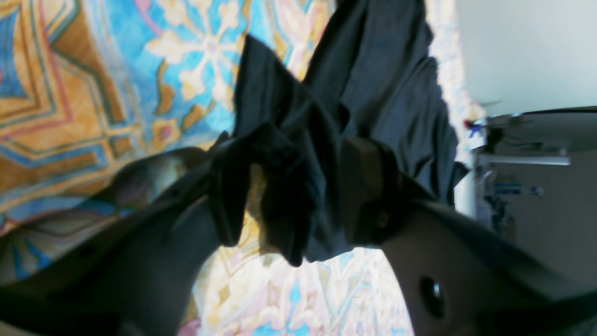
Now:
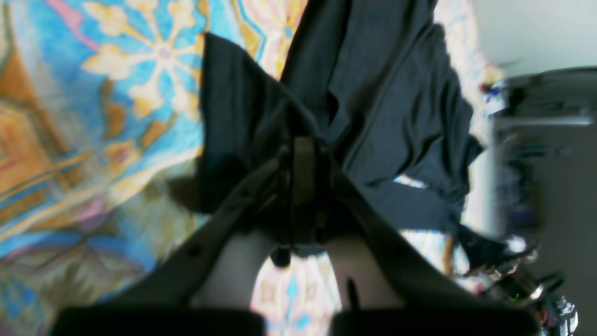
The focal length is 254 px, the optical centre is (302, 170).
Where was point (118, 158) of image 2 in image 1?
[161, 135]
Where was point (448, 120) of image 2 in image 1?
[438, 146]
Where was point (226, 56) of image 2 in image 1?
[261, 57]
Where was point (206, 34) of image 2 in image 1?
[246, 36]
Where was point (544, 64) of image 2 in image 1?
[522, 107]
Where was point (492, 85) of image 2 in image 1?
[474, 122]
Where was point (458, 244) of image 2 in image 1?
hidden
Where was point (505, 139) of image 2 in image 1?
[484, 175]
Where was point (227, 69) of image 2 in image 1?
[261, 69]
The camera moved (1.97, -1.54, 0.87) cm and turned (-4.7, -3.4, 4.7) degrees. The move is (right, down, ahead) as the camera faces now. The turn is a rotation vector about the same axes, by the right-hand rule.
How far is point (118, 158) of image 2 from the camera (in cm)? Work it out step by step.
Same point in image 1: (161, 135)
Lens distortion: small
With the camera's turn undone = (161, 135) rotated by (4.7, 3.4, -4.7) degrees = (175, 126)
Disparity in x = 175 - 118 = 57 px
Pixels from centre = 175 - 302 = -127 px
Depth = (focal length * move right - pixels from centre * move ahead) / disparity = (254 * 1.97 - (-127) * 0.87) / 57 = (500.38 - (-110.49)) / 57 = 610.87 / 57 = 10.7 cm
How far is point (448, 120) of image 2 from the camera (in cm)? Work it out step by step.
Same point in image 1: (438, 146)
Lens distortion: small
With the camera's turn undone = (438, 146) rotated by (4.7, 3.4, -4.7) degrees = (457, 111)
Disparity in x = 457 - 448 = 9 px, too small to triangulate
Depth ~ 43.2 cm
